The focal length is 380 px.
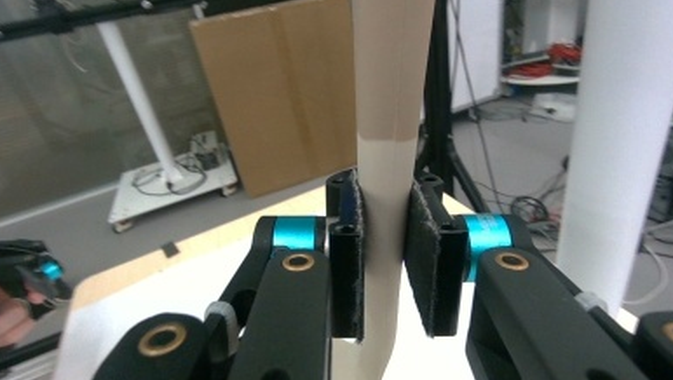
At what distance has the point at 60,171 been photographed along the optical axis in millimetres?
2320

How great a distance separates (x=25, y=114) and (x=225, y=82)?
1.280m

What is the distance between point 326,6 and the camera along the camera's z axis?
1.765 meters

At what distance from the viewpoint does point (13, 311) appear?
36.7cm

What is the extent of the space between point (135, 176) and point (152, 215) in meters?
0.458

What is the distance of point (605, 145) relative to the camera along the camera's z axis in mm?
91

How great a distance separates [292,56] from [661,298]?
5.568 ft

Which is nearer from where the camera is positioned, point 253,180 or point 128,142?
point 253,180

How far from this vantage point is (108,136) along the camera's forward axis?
2350 millimetres

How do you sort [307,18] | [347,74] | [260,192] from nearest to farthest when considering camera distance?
1. [307,18]
2. [347,74]
3. [260,192]

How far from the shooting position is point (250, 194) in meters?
2.075

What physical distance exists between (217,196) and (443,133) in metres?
1.319

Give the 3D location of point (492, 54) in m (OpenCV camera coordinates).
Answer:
(0.990, -0.857, 2.375)

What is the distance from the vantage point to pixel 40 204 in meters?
2.358

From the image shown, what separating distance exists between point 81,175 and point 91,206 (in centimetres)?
22.4

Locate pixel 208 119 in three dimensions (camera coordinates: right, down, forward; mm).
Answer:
(-844, -466, 2505)

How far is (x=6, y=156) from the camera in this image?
7.139 ft

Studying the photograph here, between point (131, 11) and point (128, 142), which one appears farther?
point (128, 142)

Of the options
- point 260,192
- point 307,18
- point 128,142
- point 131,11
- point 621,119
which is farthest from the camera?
point 128,142

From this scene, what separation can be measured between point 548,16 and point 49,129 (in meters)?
3.219

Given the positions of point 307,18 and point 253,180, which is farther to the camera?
point 253,180

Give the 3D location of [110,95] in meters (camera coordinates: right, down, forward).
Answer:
(-1.346, -0.567, 2.261)

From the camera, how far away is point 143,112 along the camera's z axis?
1975 millimetres
